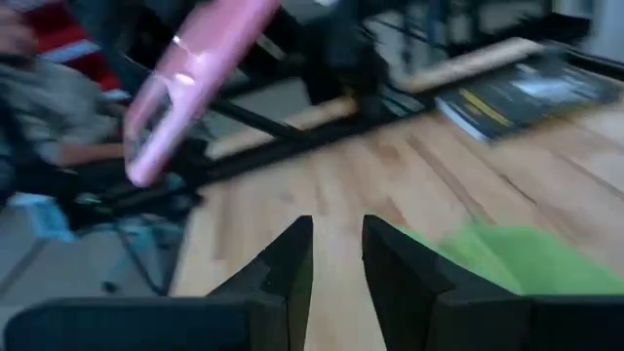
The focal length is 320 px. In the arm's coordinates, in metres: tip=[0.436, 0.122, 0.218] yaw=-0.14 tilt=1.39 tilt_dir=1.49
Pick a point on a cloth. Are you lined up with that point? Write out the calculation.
Cloth: at (507, 258)
Going straight down, the gripper lands: below the picture
Gap right in the picture: about 0.122 m
Gap up in the picture: about 0.134 m
Picture right, in the arm's axes = (cos(yaw), sin(yaw)) = (cos(-0.14), sin(-0.14)) = (0.990, -0.140)
Picture up, in the arm's axes = (-sin(yaw), cos(yaw)) = (0.140, 0.990)
Move = gap right * picture right + gap up * picture up = 0.122 * (0.990, -0.140) + 0.134 * (0.140, 0.990) = (0.140, 0.116) m
New position = tip + move = (0.436, 0.122) + (0.140, 0.116) = (0.576, 0.238) m
Distance to move = sqrt(0.140^2 + 0.116^2) = 0.182 m
Lined up (within 0.02 m)? 0.182 >= 0.02, so no
